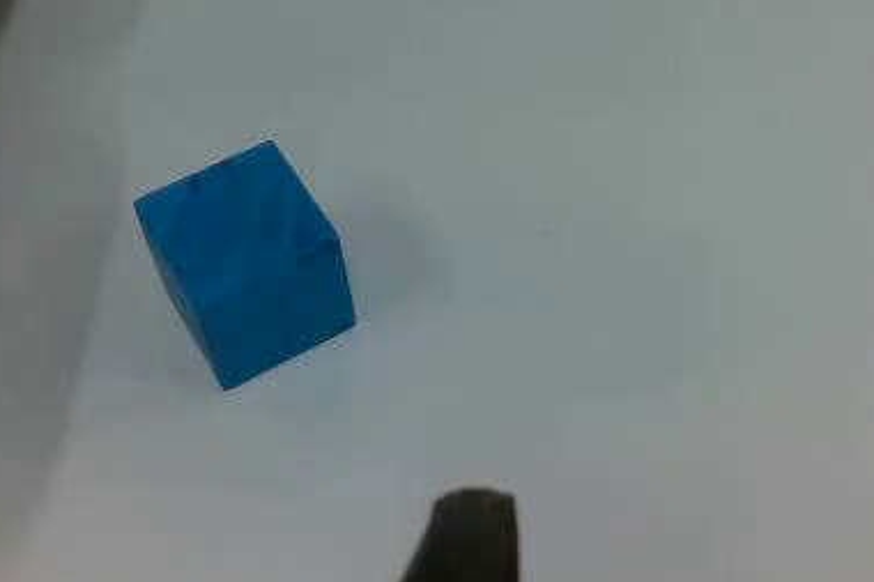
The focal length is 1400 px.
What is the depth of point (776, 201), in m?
0.495
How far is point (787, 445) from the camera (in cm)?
43.4
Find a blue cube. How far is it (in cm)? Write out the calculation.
Location: (247, 247)
Edges: (204, 170), (298, 352)
Size in pixels = sqrt((298 - 204)^2 + (352 - 170)^2) = 205 px
Actual size: about 6.6 cm
Depth = focal length * actual size / size in pixels = 1400 * 6.6 / 205 = 45.1 cm
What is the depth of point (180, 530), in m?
0.423
